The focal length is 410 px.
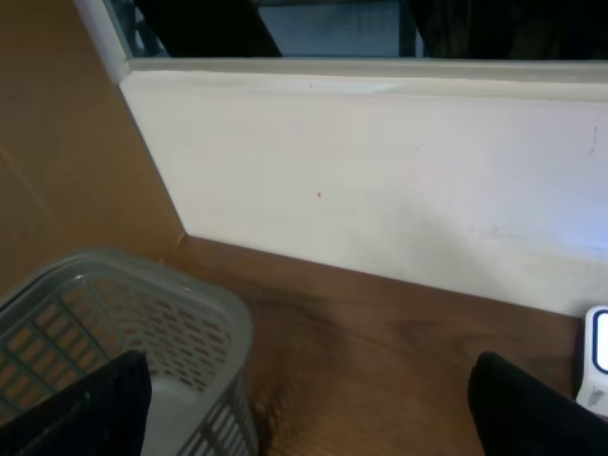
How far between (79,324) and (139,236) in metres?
0.319

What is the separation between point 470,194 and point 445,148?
80mm

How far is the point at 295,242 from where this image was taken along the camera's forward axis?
2.632 feet

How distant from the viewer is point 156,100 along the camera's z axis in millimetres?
701

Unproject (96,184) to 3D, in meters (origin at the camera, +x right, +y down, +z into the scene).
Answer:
(-0.357, -0.075, 0.708)

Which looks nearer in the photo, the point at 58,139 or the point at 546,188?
the point at 546,188

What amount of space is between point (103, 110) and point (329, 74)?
0.399 meters

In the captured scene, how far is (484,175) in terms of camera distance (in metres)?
0.547

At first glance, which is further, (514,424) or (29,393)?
(29,393)

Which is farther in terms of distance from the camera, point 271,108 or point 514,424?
point 271,108

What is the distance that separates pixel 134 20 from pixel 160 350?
20.59 inches

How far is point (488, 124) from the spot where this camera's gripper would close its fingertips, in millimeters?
492

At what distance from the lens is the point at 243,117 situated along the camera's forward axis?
2.133 feet

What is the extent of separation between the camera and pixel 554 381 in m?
0.574

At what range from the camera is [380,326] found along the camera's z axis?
0.686 m

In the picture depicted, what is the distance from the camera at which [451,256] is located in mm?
667

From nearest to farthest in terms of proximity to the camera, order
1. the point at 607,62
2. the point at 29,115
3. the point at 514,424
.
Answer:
the point at 514,424
the point at 607,62
the point at 29,115

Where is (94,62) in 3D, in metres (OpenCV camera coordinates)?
(-0.338, -0.267, 0.662)

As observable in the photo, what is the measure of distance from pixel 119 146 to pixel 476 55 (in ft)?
1.952

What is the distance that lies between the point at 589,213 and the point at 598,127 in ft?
0.402

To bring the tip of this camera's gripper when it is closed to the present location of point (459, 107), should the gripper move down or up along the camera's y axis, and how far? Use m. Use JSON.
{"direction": "up", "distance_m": 0.182}

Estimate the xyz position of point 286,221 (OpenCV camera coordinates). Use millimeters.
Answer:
(-32, -13, 772)

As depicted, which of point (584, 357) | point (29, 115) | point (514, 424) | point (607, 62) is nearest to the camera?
point (514, 424)

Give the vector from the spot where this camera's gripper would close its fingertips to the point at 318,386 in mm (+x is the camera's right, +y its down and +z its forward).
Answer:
(23, 207, 527)

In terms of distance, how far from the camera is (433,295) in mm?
717

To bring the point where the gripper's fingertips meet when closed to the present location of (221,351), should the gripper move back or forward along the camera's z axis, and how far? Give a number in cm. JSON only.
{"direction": "forward", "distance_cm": 36.0}

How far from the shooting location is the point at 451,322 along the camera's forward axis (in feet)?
2.201
